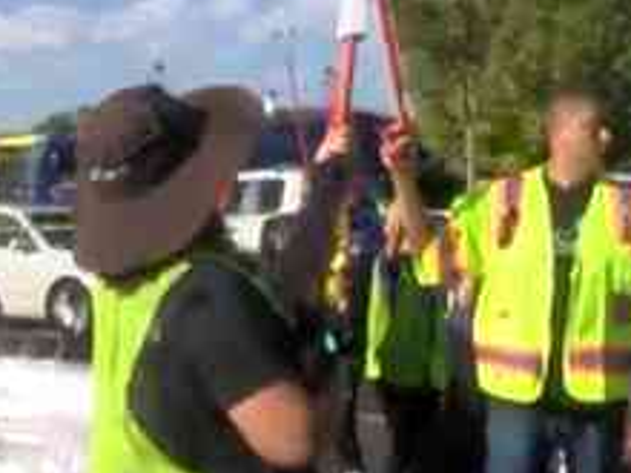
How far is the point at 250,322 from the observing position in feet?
10.9

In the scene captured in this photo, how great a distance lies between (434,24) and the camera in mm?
38489

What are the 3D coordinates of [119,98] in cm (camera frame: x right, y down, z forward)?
(-38, -26, 362)

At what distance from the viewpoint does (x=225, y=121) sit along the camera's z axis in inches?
143

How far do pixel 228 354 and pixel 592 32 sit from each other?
33.4 m

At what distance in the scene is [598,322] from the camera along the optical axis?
246 inches

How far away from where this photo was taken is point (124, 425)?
354 cm

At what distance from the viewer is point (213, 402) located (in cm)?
334

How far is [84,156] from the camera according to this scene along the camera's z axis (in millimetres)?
3572

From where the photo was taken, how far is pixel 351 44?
15.6 ft

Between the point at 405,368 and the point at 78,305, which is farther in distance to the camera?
the point at 78,305

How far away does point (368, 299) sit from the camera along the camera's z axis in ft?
34.6

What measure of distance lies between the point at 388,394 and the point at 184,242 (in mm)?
6023

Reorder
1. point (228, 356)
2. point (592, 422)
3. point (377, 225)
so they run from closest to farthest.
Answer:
point (228, 356)
point (592, 422)
point (377, 225)

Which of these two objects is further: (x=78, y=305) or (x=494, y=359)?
(x=78, y=305)

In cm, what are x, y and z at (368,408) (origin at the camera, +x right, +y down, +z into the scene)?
(40, 134, 1494)

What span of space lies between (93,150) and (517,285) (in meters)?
3.02

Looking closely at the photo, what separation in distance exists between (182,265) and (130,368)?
0.22m

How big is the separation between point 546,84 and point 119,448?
32.9 metres

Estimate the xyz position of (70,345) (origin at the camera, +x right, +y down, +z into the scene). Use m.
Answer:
(-1.01, 0.45, 7.82)

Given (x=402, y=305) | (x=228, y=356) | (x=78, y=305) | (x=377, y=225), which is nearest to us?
(x=228, y=356)

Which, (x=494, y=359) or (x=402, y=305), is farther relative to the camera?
(x=402, y=305)

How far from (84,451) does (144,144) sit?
2.75m
